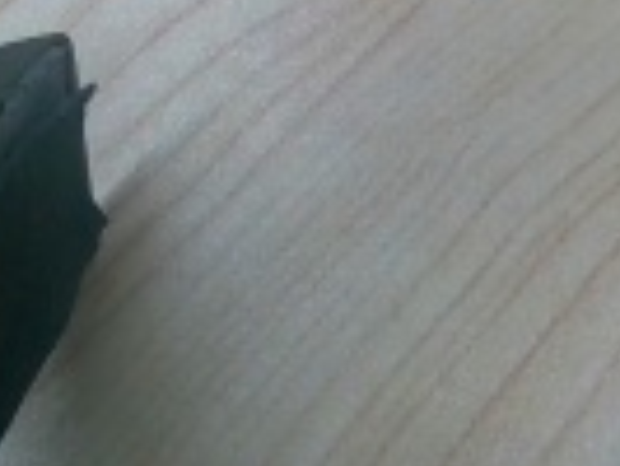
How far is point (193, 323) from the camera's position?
10.1 cm

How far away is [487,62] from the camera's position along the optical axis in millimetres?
107

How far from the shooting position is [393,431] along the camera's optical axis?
0.096 m

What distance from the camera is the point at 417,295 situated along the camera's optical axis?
0.328 feet

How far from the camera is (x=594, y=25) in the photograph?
0.108m

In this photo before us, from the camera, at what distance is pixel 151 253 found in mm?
103

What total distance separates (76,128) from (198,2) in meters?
0.028

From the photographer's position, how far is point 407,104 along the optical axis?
0.349ft

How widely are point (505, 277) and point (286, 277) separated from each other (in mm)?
22

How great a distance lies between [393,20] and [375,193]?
0.067 ft

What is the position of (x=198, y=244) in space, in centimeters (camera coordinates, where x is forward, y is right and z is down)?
(10.3, -1.1, 0.1)

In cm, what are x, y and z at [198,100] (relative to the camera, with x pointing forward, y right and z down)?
(10.8, -1.2, -1.4)

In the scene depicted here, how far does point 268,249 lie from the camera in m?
0.103

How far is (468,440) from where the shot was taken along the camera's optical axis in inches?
3.75

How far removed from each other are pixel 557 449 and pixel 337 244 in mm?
29

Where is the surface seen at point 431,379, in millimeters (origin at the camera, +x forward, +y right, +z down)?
(97, 12, 14)

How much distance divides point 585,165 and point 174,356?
0.148ft
